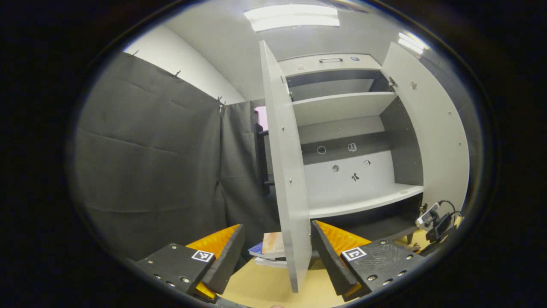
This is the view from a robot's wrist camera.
Q1. I'd like the distance from the camera to the spot at x=369, y=150. Tell me briefly.
A1. About 623 millimeters.

Q2. Work out how far the spot at x=312, y=188 is from the camera's viewpoint. Tell me briefly.
A2. It's 694 millimeters away.

Q3. Determine the distance from the spot at x=315, y=131 to the spot at x=347, y=122. Tell me briefly.
A3. 203 millimeters or so.

Q4. Depth check: is the spot at x=298, y=64 in front of the spot at x=361, y=132 from the camera's point of view?
A4. yes

Q5. From where this photo was taken, how far away is the spot at x=320, y=80? Tell me briefly.
A5. It's about 632 millimeters away.

Q6. For this image, is the spot at x=315, y=131 less than 300 millimeters away from the camera?
A6. no

Q7. I'd like to know the distance between the spot at x=312, y=188 and the spot at x=369, y=150. Tell me briefly.
A7. approx 404 millimeters

